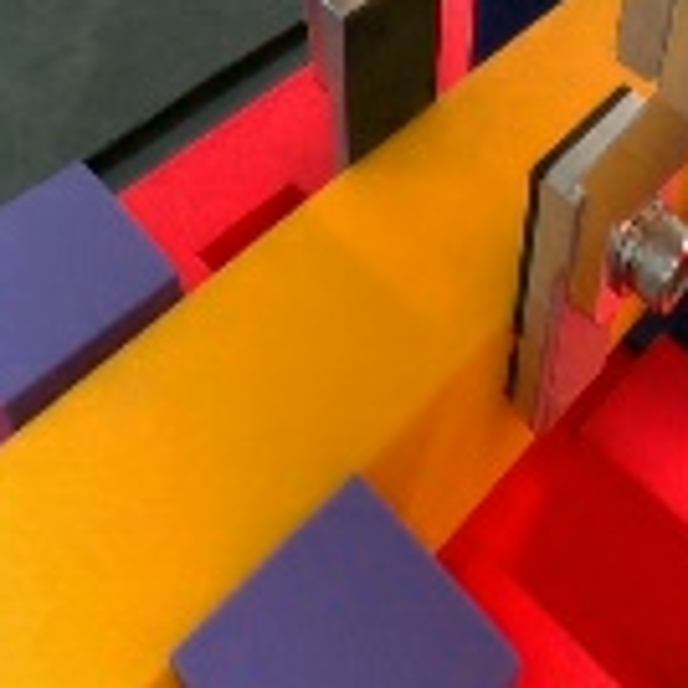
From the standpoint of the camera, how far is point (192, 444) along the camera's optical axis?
0.367 ft

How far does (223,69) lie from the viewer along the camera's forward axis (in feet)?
1.243

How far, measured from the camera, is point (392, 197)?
13.8cm

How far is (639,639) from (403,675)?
0.396ft

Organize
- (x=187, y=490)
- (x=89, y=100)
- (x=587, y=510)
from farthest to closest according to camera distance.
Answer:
(x=89, y=100) → (x=587, y=510) → (x=187, y=490)

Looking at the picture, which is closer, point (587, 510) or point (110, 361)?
point (110, 361)

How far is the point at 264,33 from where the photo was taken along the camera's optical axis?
373mm

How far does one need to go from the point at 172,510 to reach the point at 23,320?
0.040 metres

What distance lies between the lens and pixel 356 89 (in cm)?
13.6

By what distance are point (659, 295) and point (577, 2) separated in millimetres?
78

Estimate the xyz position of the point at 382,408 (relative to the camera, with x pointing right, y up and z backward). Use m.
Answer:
(0.006, -0.007, -0.115)

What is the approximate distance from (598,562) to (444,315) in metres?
0.093

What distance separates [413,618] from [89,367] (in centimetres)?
6.1

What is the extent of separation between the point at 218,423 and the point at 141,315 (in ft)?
0.082

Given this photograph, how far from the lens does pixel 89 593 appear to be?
0.329 feet

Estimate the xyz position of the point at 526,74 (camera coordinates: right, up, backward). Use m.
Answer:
(0.035, 0.038, -0.155)

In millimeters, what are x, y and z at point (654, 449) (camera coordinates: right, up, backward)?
(70, -18, -175)

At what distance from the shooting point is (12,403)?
0.121 meters

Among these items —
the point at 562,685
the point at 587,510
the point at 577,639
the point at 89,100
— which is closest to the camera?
the point at 562,685

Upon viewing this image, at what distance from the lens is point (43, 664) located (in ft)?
0.313

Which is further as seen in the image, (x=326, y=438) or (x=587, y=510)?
(x=587, y=510)

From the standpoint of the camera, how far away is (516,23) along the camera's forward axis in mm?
198

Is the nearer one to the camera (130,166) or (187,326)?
(187,326)
